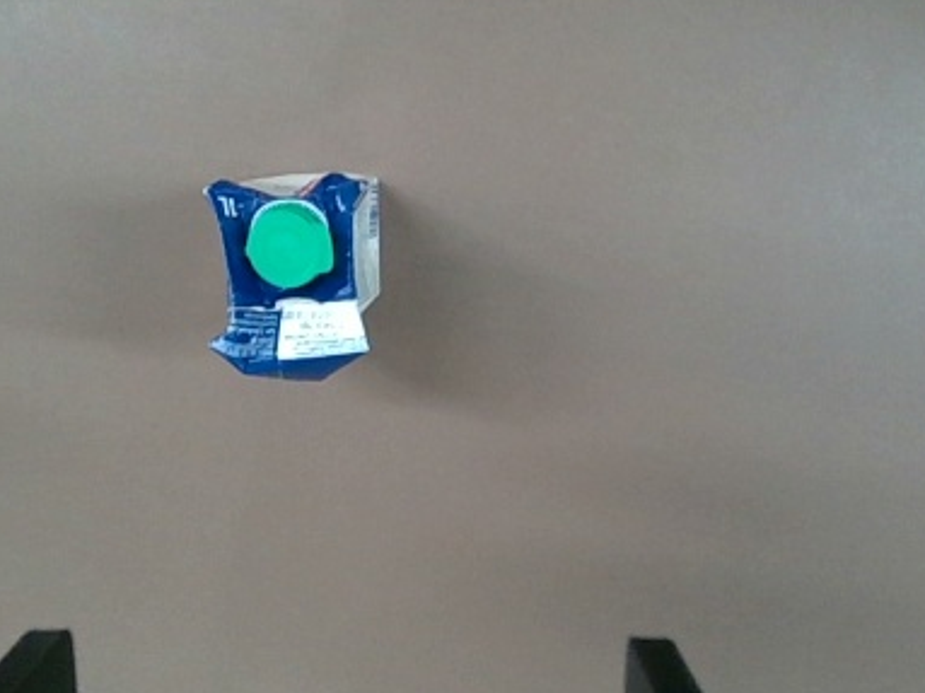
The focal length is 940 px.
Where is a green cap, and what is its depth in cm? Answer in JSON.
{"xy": [288, 245], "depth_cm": 35.9}
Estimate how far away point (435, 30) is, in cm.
53.8
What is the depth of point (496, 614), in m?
0.59
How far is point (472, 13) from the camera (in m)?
0.54
